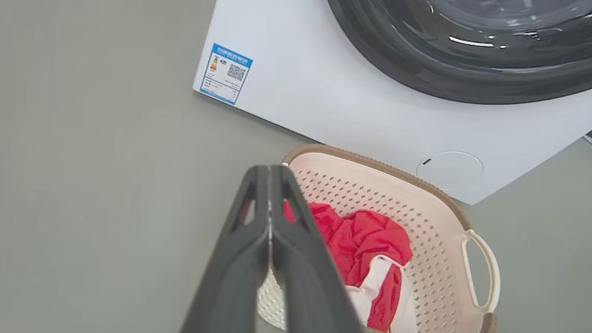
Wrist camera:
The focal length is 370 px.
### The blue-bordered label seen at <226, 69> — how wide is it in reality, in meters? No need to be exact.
Best guess: 0.08 meters.

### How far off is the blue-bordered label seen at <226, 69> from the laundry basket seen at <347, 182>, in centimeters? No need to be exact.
My estimate is 31 centimeters.

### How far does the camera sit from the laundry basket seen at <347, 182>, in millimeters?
Around 606 millimeters.

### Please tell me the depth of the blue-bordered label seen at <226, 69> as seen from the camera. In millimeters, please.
The depth is 706 millimeters.

